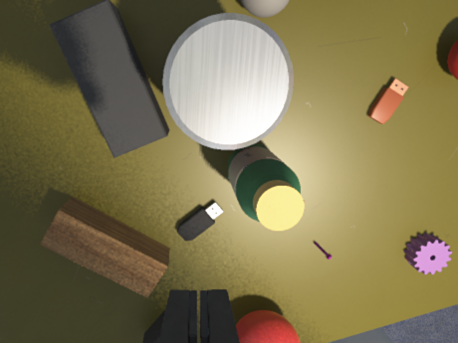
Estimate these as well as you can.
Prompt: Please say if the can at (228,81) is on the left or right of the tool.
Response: I'm going with right.

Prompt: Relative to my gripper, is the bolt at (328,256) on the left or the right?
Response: Hmm, right.

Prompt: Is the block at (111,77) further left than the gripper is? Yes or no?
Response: Yes.

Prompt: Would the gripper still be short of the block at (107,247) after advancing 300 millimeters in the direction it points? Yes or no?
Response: No.

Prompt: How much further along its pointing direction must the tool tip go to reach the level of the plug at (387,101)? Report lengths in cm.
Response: About 20.4 centimeters, forward only.

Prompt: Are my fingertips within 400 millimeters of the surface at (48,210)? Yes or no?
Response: Yes.

